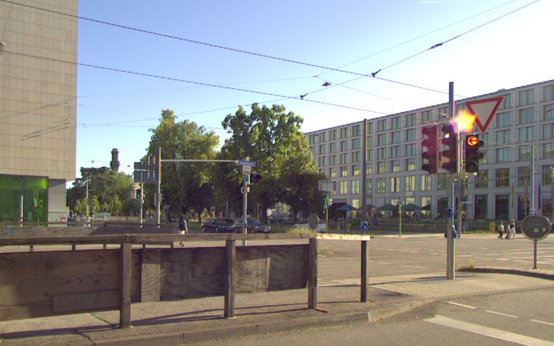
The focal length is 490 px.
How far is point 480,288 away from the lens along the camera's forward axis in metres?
9.91

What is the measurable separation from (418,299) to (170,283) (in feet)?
15.3

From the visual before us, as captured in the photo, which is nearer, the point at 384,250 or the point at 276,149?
the point at 384,250

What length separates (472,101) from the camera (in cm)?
1172

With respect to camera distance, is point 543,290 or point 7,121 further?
point 7,121

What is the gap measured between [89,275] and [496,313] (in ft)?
19.7

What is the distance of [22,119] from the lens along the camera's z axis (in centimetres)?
3582

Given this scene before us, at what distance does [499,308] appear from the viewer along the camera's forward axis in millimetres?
8205

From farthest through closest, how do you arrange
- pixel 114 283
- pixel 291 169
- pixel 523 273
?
1. pixel 291 169
2. pixel 523 273
3. pixel 114 283

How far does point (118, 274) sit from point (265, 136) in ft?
207

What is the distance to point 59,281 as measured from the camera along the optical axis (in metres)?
5.14

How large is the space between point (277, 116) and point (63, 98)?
35.9 meters

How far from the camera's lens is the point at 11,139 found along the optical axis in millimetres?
35222

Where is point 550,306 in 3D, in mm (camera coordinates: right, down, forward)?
(4469, 2131, 8514)

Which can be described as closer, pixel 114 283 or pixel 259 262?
pixel 114 283

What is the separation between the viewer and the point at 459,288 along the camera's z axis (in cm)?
977

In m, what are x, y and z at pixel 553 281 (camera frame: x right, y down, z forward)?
(6.02, 2.32, 11.38)

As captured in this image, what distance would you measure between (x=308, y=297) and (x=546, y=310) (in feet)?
12.8

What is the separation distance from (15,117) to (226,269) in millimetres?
35188

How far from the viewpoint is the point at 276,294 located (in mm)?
8216

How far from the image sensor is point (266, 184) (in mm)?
62750

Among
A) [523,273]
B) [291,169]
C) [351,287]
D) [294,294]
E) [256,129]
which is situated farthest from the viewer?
[256,129]

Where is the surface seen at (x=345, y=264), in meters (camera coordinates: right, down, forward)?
(1.95, 2.55, 14.35)
